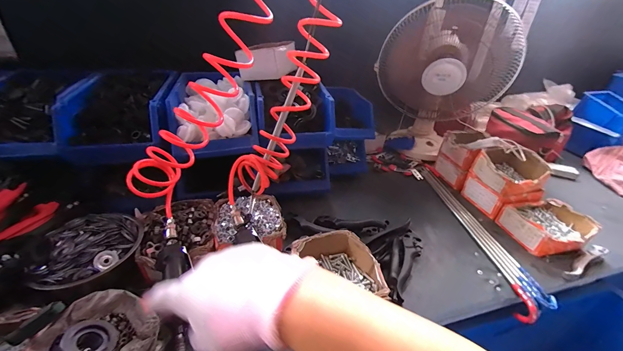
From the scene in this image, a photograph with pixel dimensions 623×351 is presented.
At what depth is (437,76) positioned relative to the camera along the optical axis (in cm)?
86.3

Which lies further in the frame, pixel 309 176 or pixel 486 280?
pixel 309 176

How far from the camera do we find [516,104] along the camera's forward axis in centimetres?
127.8

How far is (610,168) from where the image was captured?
1014 mm

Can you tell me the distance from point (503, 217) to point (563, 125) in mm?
671

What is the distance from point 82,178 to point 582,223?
3.883 ft

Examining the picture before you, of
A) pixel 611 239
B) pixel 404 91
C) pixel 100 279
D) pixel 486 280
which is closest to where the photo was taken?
pixel 100 279

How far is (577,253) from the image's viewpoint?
64.5cm

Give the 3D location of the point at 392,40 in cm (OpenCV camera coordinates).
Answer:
(26.1, -43.6, 87.3)

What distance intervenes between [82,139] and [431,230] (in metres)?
0.85

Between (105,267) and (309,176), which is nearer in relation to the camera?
(105,267)

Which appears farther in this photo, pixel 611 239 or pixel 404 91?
pixel 404 91

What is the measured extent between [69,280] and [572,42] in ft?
6.73

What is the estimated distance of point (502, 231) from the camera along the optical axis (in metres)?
0.72

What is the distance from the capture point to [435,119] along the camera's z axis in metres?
1.08

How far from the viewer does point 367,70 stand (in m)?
1.24

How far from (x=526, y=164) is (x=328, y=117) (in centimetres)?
59.5

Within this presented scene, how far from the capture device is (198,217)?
57.7 cm

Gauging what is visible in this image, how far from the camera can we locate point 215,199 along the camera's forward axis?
2.128ft

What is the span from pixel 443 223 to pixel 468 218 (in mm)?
90

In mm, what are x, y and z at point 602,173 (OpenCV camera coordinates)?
(1083, -6, 1003)

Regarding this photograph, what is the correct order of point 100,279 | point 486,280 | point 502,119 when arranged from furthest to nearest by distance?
point 502,119, point 486,280, point 100,279

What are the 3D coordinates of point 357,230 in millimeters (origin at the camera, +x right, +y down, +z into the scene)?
(110, 133, 650)
